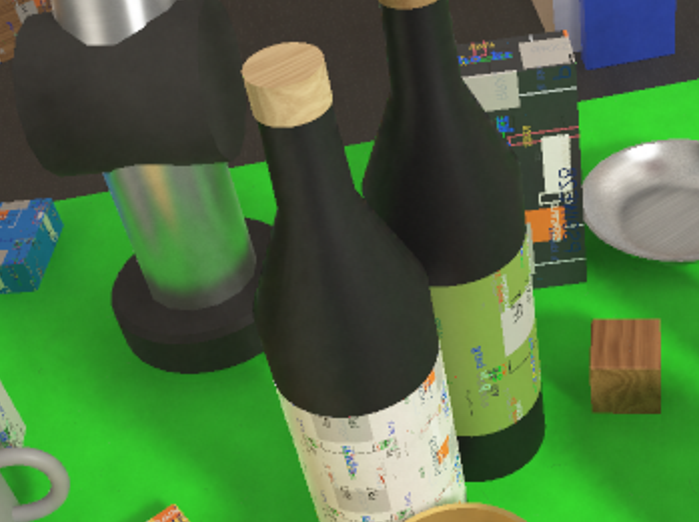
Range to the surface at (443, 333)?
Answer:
~55.8 cm
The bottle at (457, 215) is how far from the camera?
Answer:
~51.1 cm
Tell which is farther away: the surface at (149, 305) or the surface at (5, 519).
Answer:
the surface at (149, 305)
